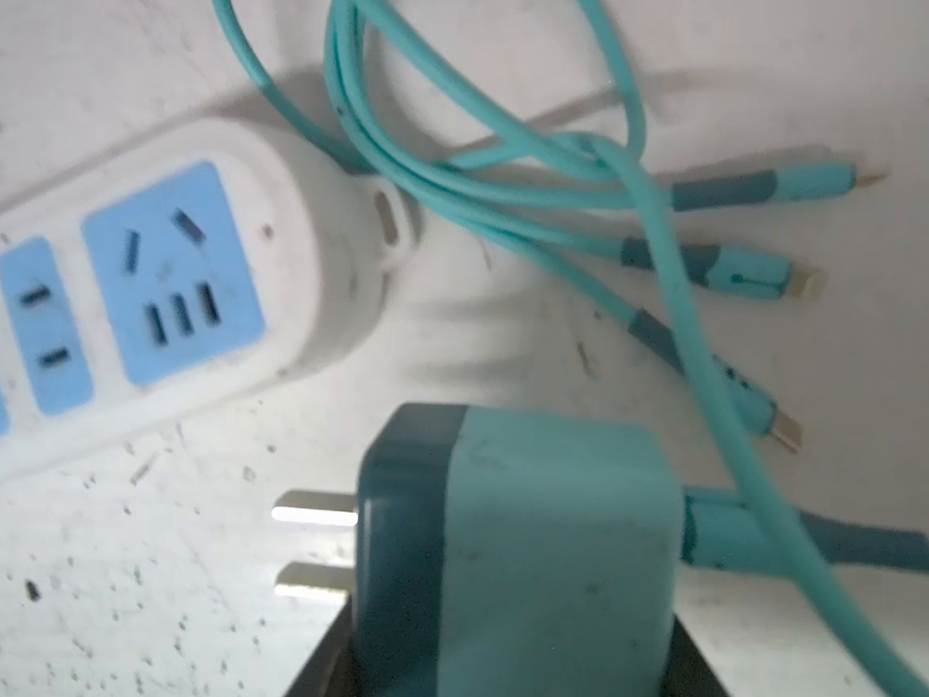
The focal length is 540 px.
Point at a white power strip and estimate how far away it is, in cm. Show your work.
Location: (184, 276)
Edge pixels: (8, 210), (93, 448)
Apparent size = √((93 − 8)² + (448 − 210)²) = 253 px
True size ≈ 5.0 cm
Distance from the camera = focal length × true size ÷ apparent size = 540 × 5.0 ÷ 253 = 10.7 cm
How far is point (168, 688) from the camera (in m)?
0.148
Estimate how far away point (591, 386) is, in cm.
12.0
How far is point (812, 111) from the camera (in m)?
0.107
